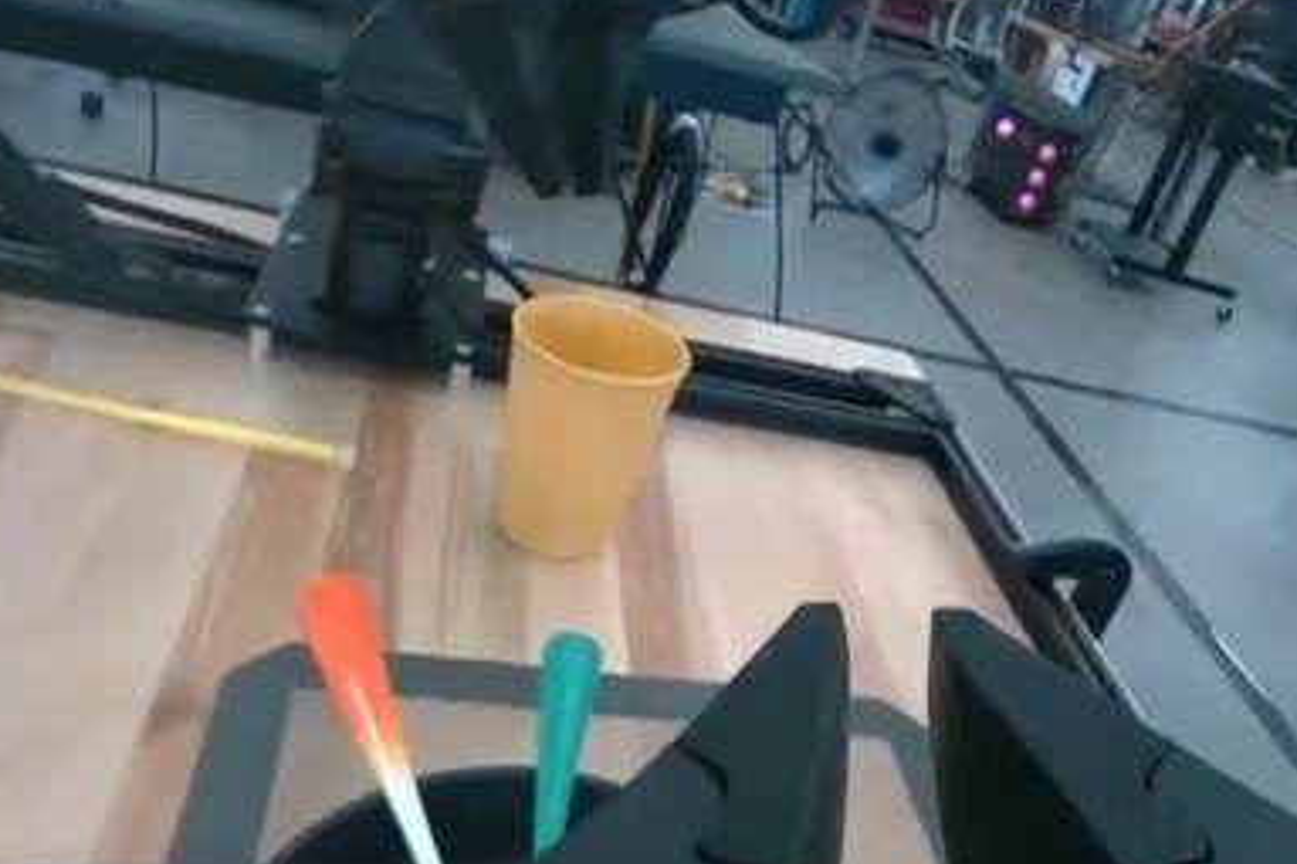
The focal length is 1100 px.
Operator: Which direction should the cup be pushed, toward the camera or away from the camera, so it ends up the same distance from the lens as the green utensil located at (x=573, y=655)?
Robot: toward the camera
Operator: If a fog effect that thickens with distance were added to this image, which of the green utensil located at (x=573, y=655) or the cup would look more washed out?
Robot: the cup
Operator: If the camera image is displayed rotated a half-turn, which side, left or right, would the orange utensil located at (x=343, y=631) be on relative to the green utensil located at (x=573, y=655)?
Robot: right
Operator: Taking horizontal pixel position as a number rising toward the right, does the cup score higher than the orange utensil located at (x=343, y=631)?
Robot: yes
